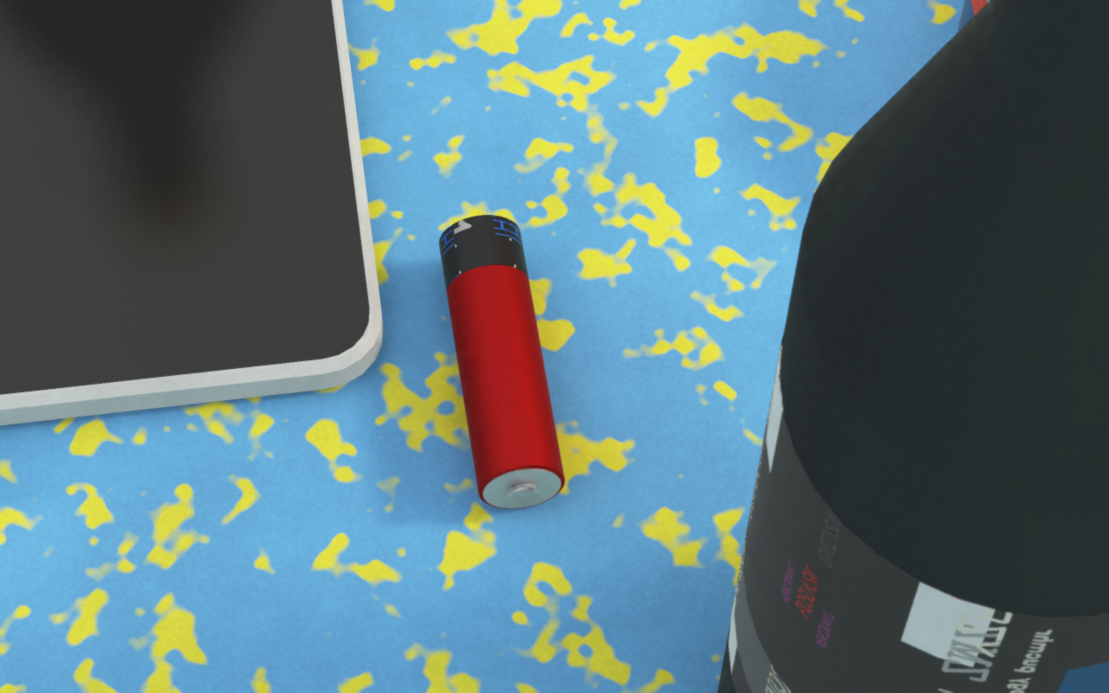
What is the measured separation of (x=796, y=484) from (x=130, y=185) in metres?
0.182

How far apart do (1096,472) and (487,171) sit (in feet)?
0.692

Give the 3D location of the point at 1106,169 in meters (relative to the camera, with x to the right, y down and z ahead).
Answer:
(0.052, -0.017, 0.237)

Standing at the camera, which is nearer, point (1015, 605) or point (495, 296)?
point (1015, 605)

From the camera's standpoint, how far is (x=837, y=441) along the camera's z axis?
0.280 metres

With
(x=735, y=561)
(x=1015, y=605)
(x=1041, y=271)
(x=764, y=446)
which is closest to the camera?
(x=1041, y=271)

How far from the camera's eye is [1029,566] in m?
0.275

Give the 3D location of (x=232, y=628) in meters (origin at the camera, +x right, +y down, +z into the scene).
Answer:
(-0.052, 0.045, 0.407)

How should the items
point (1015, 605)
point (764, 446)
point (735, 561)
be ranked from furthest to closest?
point (735, 561) → point (764, 446) → point (1015, 605)

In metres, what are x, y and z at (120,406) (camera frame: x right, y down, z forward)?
(-0.073, 0.010, 0.425)

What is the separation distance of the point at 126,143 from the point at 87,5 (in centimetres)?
3.2

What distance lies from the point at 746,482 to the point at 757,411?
1.4 cm

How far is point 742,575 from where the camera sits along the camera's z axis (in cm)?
34.3

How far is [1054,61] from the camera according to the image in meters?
0.232

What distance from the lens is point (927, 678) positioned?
304mm

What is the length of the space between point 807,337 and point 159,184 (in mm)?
192

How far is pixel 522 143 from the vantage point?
459 mm

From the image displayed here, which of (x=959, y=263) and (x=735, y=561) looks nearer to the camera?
(x=959, y=263)

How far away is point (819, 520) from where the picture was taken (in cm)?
29.5

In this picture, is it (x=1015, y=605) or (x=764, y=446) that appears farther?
(x=764, y=446)

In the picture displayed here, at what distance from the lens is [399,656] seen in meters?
0.405

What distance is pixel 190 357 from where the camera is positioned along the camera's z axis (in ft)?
1.391

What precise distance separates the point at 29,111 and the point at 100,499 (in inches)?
2.99
